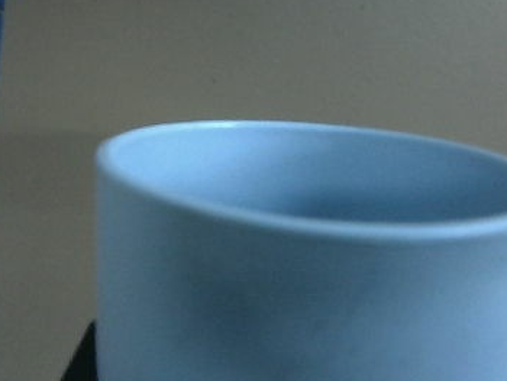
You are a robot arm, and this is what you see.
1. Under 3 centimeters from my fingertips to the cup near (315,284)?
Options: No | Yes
No
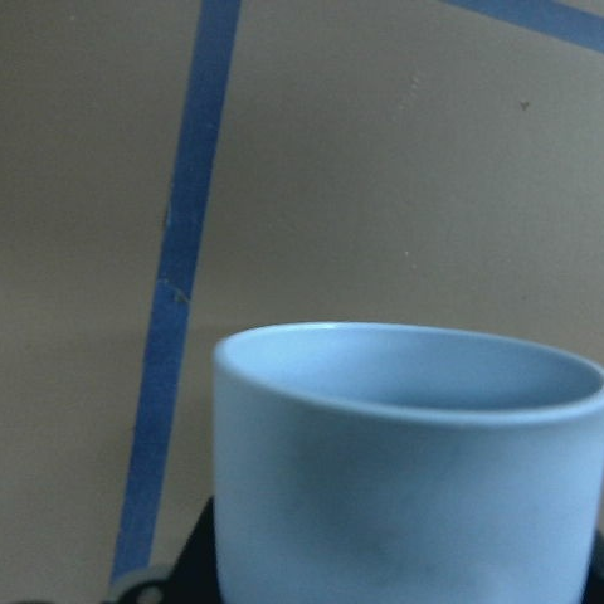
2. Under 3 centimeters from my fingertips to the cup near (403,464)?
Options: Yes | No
No
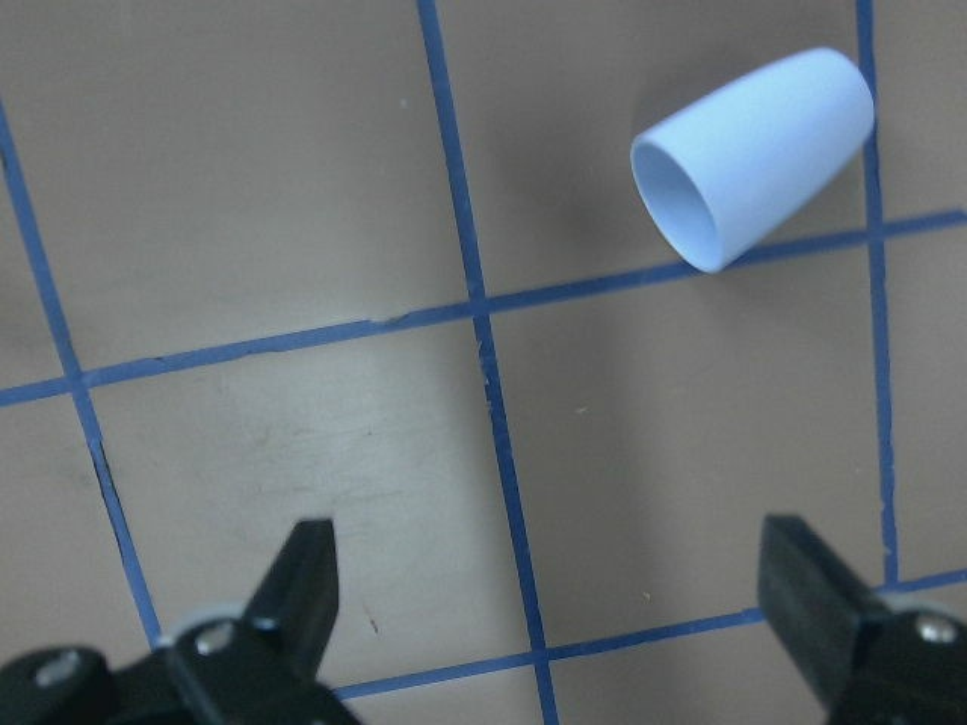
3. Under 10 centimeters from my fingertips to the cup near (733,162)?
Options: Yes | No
No
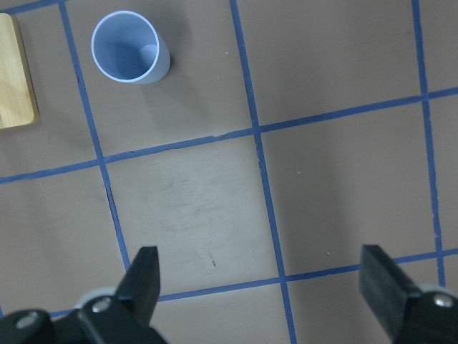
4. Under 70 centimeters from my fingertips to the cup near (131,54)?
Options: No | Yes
Yes
